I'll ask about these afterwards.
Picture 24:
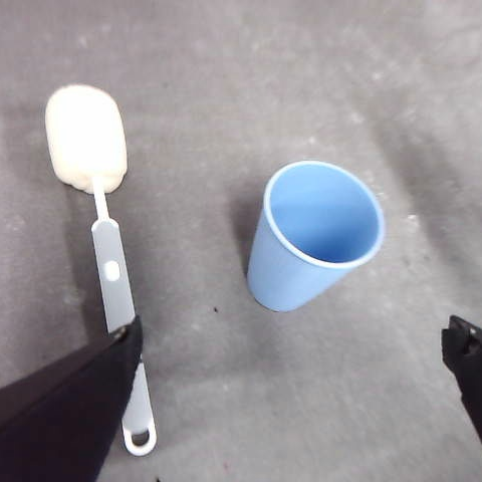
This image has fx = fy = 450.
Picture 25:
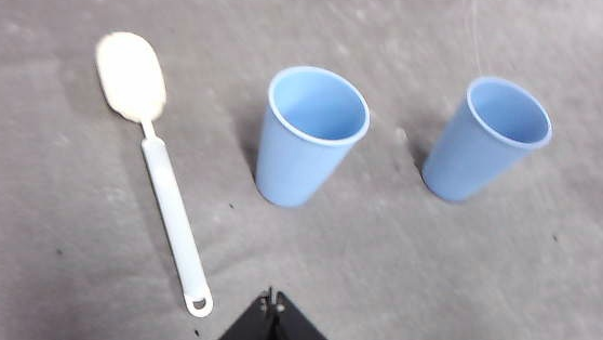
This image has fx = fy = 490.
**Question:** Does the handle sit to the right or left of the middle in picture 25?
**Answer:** Left.

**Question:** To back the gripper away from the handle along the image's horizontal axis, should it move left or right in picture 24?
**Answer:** Right.

